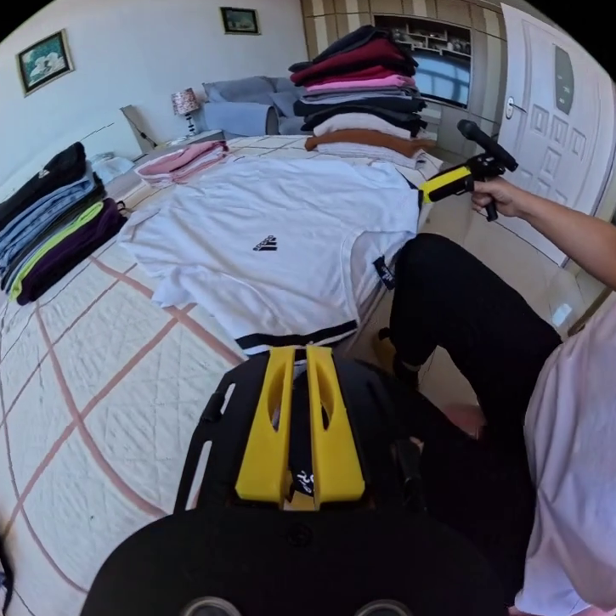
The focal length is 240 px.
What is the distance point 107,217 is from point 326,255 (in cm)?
64.9

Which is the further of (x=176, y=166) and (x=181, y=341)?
(x=176, y=166)

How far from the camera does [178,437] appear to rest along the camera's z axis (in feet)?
0.683

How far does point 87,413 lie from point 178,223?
17.01 inches

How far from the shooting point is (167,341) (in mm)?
273

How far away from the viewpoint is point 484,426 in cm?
37.2

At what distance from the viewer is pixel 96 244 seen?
50.7 cm

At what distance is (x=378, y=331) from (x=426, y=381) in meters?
0.288

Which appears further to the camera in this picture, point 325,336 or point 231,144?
point 231,144

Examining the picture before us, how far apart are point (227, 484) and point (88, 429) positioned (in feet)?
0.963

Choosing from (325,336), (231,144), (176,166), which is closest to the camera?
(325,336)

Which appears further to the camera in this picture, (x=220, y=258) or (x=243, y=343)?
(x=220, y=258)

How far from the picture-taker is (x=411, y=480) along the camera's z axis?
0.184ft

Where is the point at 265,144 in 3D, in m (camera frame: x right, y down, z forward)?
(-0.179, -0.779, 0.983)

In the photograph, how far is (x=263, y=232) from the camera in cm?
42.2

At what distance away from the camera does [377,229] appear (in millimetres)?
468

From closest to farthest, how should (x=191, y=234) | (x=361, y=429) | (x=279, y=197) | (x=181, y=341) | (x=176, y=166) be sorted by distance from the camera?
(x=361, y=429) < (x=181, y=341) < (x=191, y=234) < (x=279, y=197) < (x=176, y=166)

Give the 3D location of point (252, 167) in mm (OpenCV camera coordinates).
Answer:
(-170, -469, 713)

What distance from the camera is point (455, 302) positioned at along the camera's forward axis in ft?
1.300

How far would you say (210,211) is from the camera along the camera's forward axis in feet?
1.654

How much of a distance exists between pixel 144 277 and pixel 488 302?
2.018 feet

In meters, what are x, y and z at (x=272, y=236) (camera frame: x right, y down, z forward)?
(-0.061, -0.126, 0.411)

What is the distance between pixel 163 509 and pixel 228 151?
1136mm
